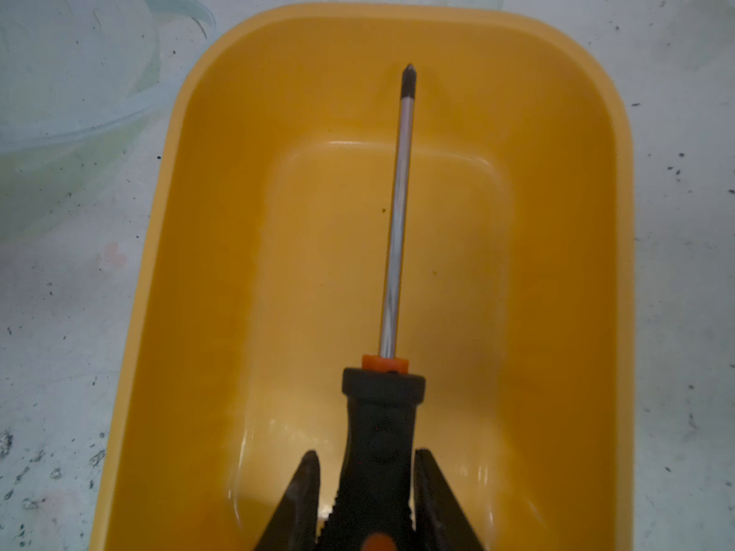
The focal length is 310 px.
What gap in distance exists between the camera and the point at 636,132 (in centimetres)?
17.0

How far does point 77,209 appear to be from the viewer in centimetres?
19.3

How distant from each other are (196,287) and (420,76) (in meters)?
0.125

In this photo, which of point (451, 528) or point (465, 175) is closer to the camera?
point (451, 528)

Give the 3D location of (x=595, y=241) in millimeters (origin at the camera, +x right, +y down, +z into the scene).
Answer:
(78, -11, 106)

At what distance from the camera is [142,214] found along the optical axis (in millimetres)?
189

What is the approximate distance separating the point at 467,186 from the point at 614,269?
85mm

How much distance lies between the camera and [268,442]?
0.157 metres

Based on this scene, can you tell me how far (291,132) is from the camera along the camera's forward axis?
0.167 m

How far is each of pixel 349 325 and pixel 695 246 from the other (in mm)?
183

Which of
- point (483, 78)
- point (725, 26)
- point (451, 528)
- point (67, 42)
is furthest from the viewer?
point (67, 42)

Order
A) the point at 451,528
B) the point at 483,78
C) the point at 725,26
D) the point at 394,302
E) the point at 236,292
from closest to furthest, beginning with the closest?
1. the point at 451,528
2. the point at 394,302
3. the point at 483,78
4. the point at 236,292
5. the point at 725,26

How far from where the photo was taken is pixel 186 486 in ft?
0.428

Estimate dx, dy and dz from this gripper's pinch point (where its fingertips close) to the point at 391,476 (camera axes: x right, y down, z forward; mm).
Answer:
(5, -6, -18)

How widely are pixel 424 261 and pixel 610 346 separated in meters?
0.087

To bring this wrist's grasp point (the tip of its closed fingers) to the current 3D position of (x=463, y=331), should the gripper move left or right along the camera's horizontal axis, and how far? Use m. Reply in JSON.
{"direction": "right", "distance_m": 0.049}

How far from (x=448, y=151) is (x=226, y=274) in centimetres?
12.8

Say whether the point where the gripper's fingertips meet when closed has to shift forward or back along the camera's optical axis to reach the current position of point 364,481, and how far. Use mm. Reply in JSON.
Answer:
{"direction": "back", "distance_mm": 20}

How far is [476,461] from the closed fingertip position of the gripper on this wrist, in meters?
0.082

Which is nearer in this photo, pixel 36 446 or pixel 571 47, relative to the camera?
pixel 571 47

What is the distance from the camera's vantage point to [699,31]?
17.8 cm

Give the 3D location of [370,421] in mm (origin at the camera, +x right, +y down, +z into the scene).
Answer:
(1, 36, 80)

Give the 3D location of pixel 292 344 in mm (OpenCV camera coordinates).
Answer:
(-39, 34, 162)

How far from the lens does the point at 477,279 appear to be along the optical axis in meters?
0.160

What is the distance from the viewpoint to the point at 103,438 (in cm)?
17.0

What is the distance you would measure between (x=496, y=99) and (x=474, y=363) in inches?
4.50
